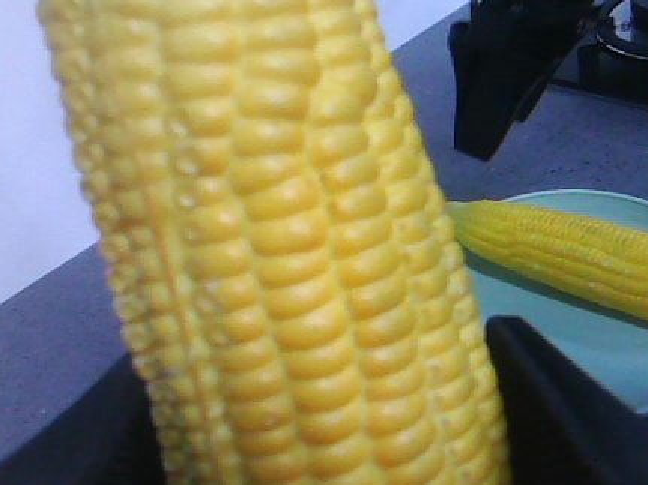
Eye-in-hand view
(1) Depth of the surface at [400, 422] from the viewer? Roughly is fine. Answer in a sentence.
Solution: The surface at [400, 422] lies at roughly 9 cm from the camera.
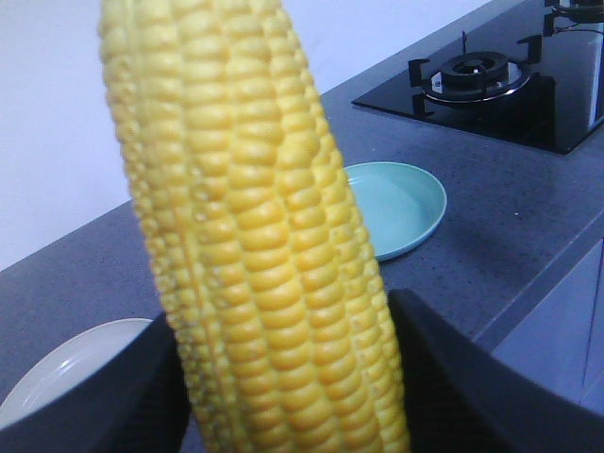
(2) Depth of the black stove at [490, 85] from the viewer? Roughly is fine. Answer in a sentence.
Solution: The black stove at [490, 85] lies at roughly 78 cm from the camera.
